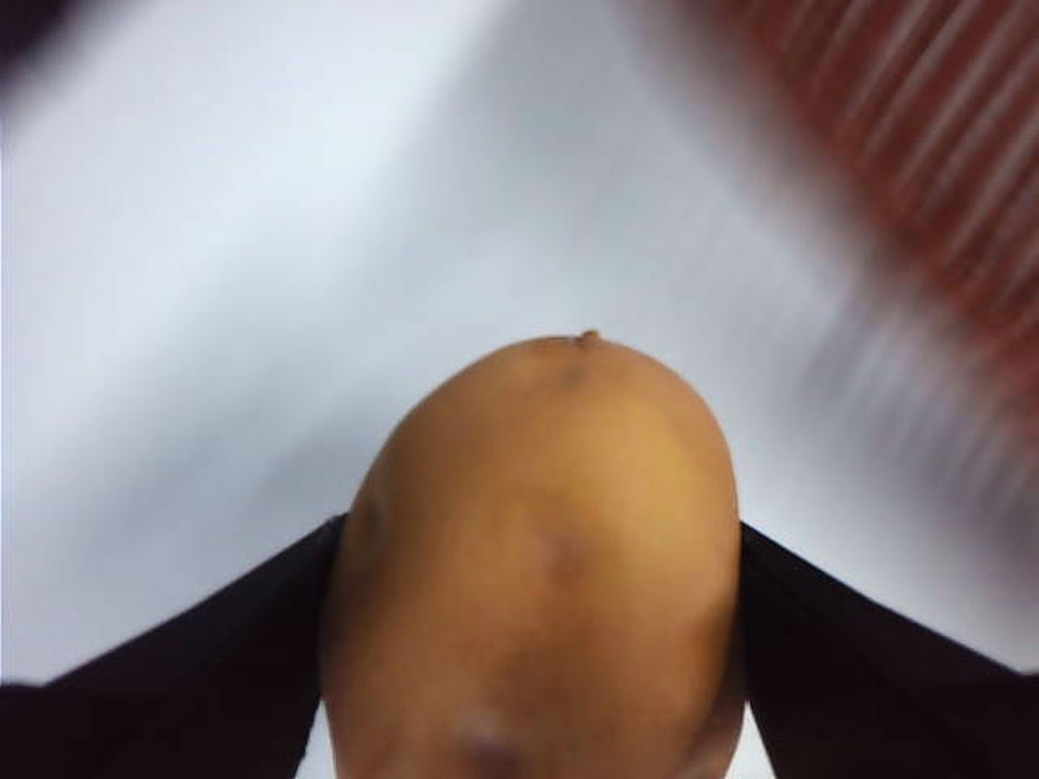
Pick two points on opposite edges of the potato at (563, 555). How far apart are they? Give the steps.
Real size: about 5.9 cm
Endpoints: (338, 555), (737, 555)
Size in pixels = 737 - 338 = 399 px
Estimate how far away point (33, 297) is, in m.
0.283
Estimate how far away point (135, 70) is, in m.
0.300
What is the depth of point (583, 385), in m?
0.102
